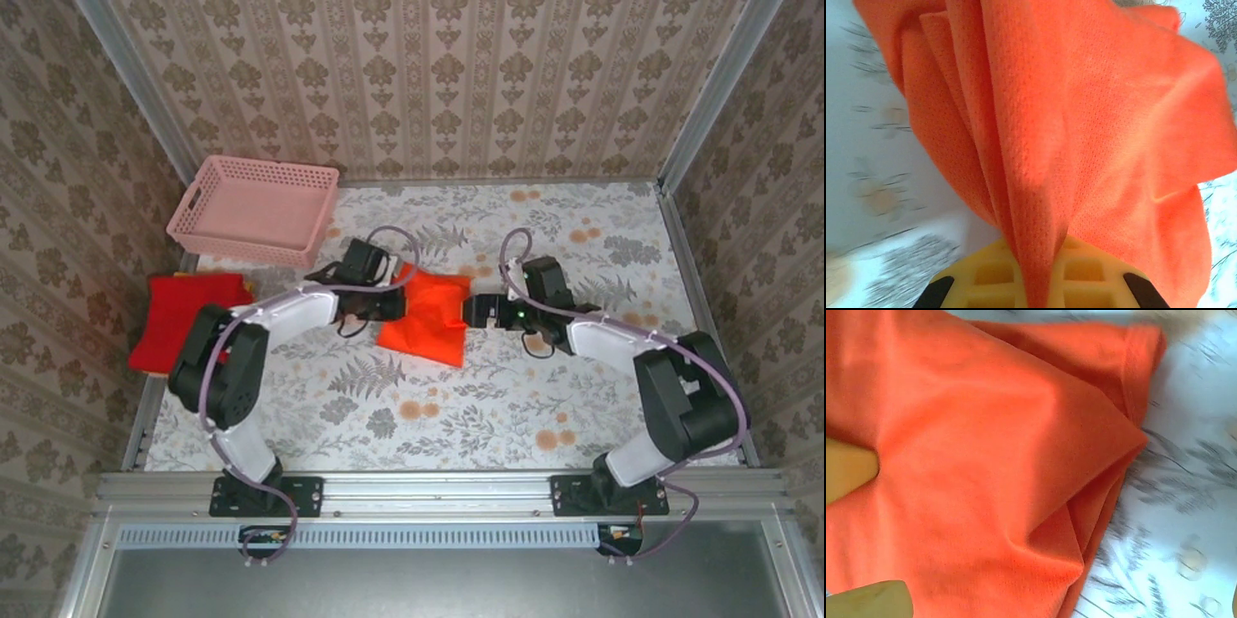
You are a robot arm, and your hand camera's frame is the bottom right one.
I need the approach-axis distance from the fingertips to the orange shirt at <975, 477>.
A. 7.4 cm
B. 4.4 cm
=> A. 7.4 cm
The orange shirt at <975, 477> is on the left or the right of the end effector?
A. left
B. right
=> A. left
